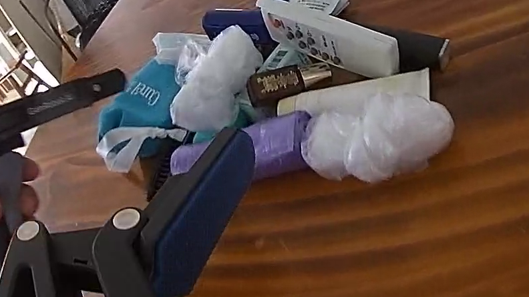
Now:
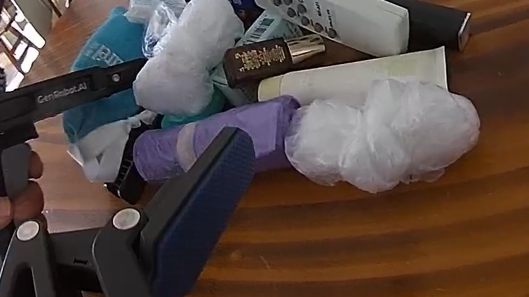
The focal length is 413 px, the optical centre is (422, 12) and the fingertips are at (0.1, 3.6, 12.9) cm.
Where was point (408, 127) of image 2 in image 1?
[395, 126]
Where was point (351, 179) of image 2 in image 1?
[353, 170]
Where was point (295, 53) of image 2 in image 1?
[306, 77]
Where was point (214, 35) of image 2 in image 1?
[238, 64]
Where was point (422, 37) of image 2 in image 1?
[410, 61]
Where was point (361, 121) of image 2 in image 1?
[359, 125]
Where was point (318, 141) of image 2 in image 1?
[326, 142]
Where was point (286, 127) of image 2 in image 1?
[301, 134]
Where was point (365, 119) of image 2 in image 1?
[362, 123]
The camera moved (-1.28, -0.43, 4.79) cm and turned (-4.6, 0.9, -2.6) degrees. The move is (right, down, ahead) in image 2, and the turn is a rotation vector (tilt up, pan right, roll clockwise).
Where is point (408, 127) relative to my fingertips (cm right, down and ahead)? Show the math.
Same point in image 1: (395, 126)
Lens distortion: small
Corrected for the turn = (395, 126) rotated by (4.6, -0.9, 2.6) degrees = (385, 90)
Shift in y = 90 − 127 = -37 px
Pixels from centre = 90 − 12 = 78 px
Depth = (focal length × move down − pixels from centre × move ahead) ÷ shift = (413 × (-0.43) − 78 × 4.79) ÷ (-37) = (-177.59 − 373.62) ÷ (-37) = -551.21 ÷ (-37) = 14.9 cm
Right of the camera ≈ -0.5 cm
Down from the camera ≈ 4.3 cm
From the fingertips = (right, down, depth) − fingertips = (-0.5, 4.3, 14.9) − (0.1, 3.6, 12.9) = (-0.6, 0.7, 2.0) cm
Between the fingers? no
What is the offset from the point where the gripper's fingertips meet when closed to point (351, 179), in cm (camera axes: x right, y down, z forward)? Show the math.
Same point in image 1: (353, 170)
Lens distortion: large, but it has little effect on this depth
Corrected for the turn = (353, 170) rotated by (4.6, -0.9, 2.6) degrees = (342, 130)
Shift in y = 130 − 179 = -49 px
Pixels from centre = 130 − 12 = 118 px
Depth = (focal length × move down − pixels from centre × move ahead) ÷ shift = (413 × (-0.43) − 118 × 4.79) ÷ (-49) = (-177.59 − 565.22) ÷ (-49) = -742.81 ÷ (-49) = 15.2 cm
Right of the camera ≈ -2.8 cm
Down from the camera ≈ 6.6 cm
From the fingertips = (right, down, depth) − fingertips = (-2.8, 6.6, 15.2) − (0.1, 3.6, 12.9) = (-2.9, 3.0, 2.3) cm
Between the fingers? no
